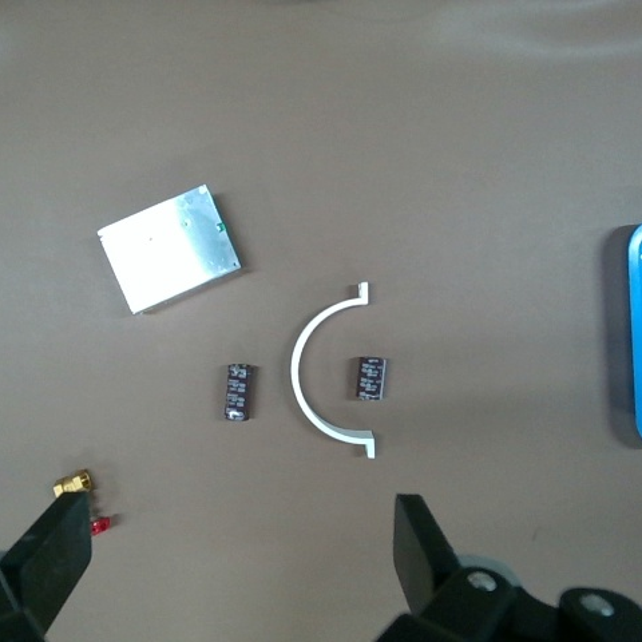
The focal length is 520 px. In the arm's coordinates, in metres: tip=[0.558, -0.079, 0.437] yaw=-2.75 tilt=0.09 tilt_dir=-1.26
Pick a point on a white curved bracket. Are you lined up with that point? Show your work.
White curved bracket: pixel (364, 438)
Where the gripper would land: (264, 380)
Error right in the picture ≈ 0.113 m
Error up in the picture ≈ -0.066 m
Picture right, in the arm's axes = (cos(yaw), sin(yaw)) = (cos(-2.75), sin(-2.75)) = (-0.924, -0.382)
Picture up, in the arm's axes = (-sin(yaw), cos(yaw)) = (0.382, -0.924)
Move = error right × picture right + error up × picture up = 0.113 × (-0.924, -0.382) + (-0.066) × (0.382, -0.924) = (-0.130, 0.018) m
Goal = tip + move = (0.558, -0.079) + (-0.130, 0.018) = (0.428, -0.061) m
Length of the move = √((-0.130)² + 0.018²) = 0.131 m
Lined up (within 0.02 m)? 0.131 ≥ 0.02, so no
